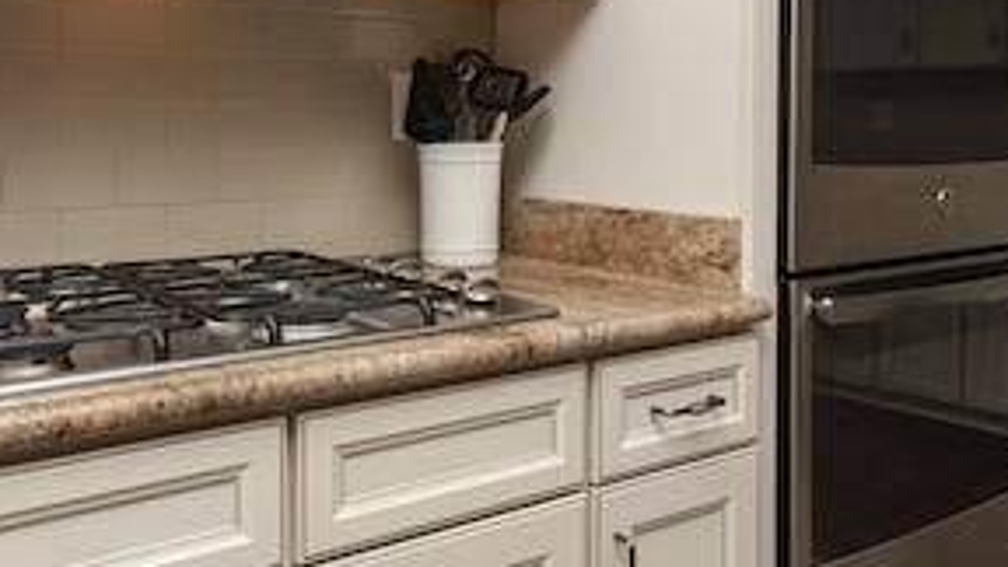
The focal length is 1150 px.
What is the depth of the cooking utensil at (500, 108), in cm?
193.7
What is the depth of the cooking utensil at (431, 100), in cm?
195.8
